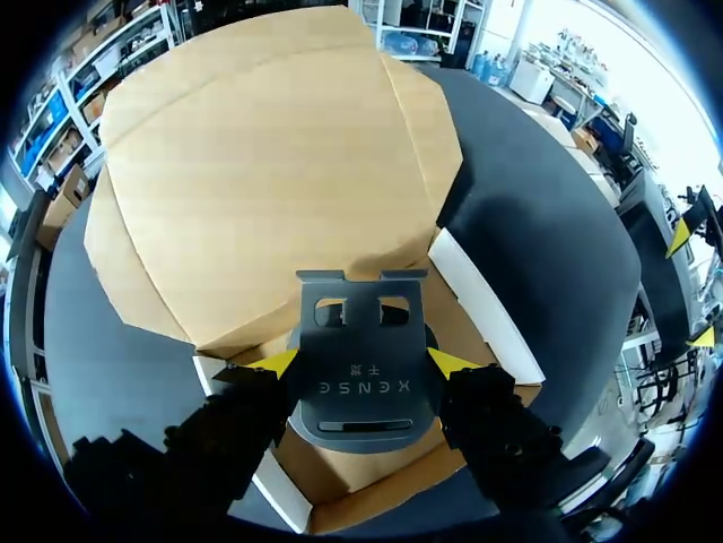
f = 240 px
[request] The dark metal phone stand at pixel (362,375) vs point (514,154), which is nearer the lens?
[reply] dark metal phone stand at pixel (362,375)
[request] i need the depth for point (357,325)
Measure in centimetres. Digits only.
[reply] 9.6
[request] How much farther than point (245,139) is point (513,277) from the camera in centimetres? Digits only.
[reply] 8.8
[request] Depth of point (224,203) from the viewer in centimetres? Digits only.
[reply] 10.7
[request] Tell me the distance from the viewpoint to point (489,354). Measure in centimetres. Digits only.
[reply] 16.0
